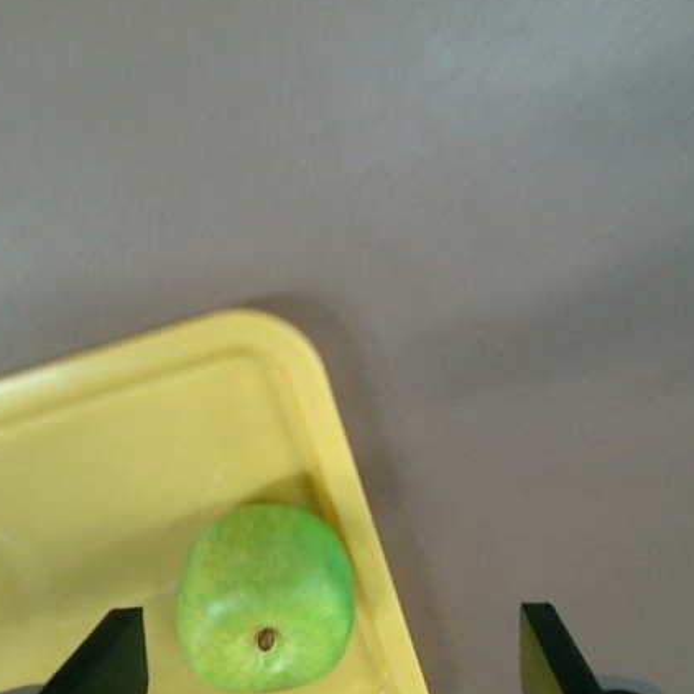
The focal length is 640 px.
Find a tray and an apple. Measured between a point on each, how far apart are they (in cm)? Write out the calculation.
Tray: at (43, 481), depth ≈ 29.7 cm
Apple: at (267, 601), depth ≈ 25.4 cm
Gap across the image ≈ 12.0 cm
Depth gap = 29.7 − 25.4 = 4.3 cm
Distance = √(gap across the image² + depth gap²) = √(12.0² + 4.3²) = 12.7 cm
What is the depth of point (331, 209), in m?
0.282
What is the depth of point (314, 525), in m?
0.282
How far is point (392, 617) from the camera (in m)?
0.311
